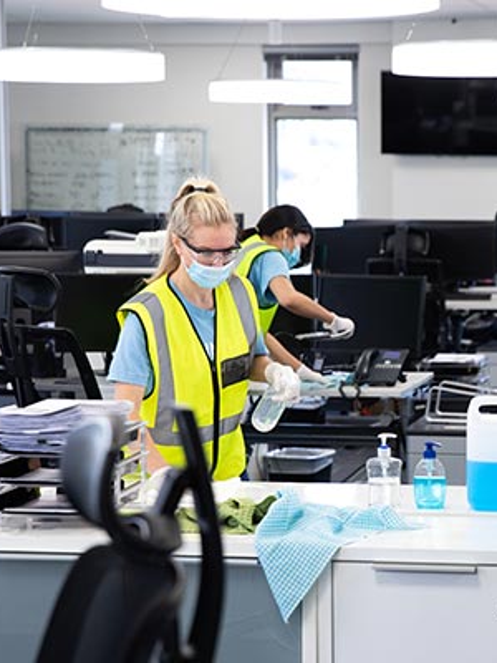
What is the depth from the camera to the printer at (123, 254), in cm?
695.7
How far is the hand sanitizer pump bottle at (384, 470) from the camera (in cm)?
338.0
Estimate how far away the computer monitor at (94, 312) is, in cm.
608.6
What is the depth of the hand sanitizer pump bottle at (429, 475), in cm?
330.3
